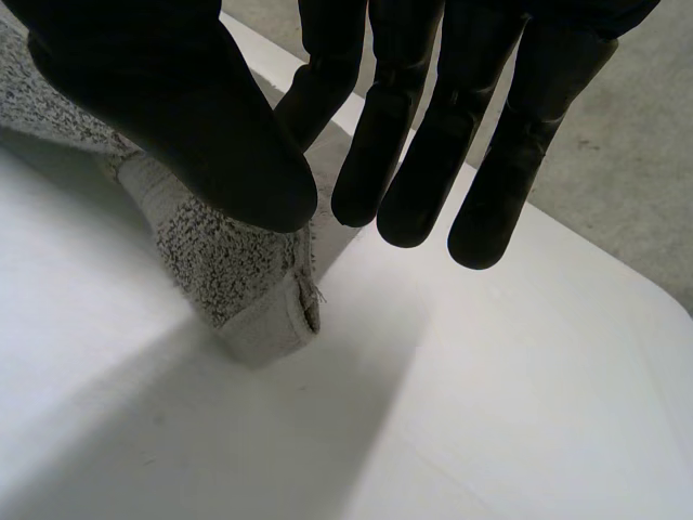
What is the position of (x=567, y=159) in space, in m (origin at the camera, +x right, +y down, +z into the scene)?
(0.319, -0.137, 0.601)

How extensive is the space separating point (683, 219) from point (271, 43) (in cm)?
66.0

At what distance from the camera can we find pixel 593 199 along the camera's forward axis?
607 mm

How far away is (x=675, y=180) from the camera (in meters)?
0.56

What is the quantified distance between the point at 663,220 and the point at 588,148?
143mm

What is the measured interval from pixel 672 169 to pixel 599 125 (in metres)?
0.11

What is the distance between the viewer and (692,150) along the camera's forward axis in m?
0.54

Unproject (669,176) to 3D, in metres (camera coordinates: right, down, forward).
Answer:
(0.435, -0.107, 0.562)

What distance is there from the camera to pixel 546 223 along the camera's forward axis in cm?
59.5

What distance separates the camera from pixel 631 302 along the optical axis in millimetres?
478

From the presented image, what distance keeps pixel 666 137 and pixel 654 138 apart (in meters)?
0.01

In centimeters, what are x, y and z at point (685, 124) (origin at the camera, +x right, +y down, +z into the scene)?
(43.5, -16.8, 53.5)

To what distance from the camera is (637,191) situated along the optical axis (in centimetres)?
58.2

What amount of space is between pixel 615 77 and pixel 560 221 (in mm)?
201

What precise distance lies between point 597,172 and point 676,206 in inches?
4.29

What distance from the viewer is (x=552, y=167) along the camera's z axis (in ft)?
2.01

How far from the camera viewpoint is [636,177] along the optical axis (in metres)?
0.58

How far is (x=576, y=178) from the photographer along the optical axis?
1.985 ft
